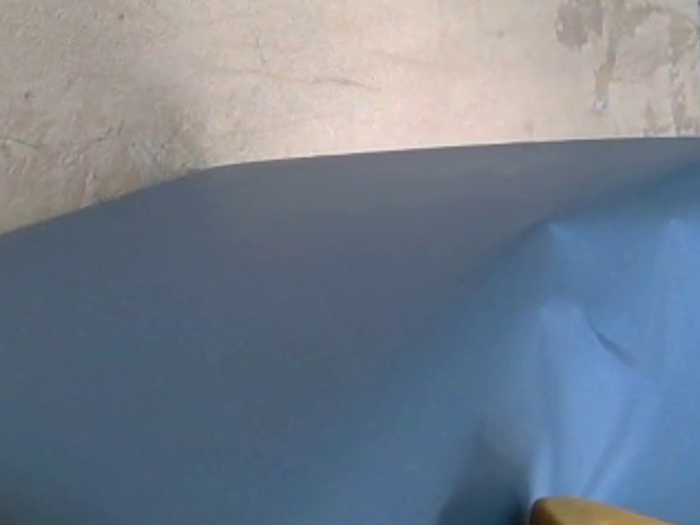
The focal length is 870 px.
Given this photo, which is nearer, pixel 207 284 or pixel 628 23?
pixel 207 284

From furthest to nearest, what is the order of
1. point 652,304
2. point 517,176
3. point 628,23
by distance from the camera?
point 628,23 > point 517,176 > point 652,304

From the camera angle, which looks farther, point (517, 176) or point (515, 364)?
point (517, 176)

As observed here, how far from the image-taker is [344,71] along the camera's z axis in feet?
1.010

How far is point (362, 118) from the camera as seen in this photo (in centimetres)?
31.7

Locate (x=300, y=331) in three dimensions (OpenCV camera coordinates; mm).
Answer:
(-6, 8, 103)

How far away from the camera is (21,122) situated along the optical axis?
0.205 metres

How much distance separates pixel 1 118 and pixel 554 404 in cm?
15.6

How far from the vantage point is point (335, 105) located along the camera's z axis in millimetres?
305

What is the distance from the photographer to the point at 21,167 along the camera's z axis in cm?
20.6

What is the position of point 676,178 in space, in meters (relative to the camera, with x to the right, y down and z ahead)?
(0.047, -0.012, 0.132)

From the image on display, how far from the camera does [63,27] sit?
21.4cm

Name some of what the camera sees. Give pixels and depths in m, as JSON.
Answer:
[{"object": "slate-blue paper parcel", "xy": [258, 346], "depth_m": 0.102}]

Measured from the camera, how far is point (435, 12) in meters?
0.353

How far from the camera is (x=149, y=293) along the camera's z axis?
12.9 centimetres

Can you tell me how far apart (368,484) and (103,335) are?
5.1cm

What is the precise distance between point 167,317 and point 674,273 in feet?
0.224

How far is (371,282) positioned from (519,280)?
0.062 feet
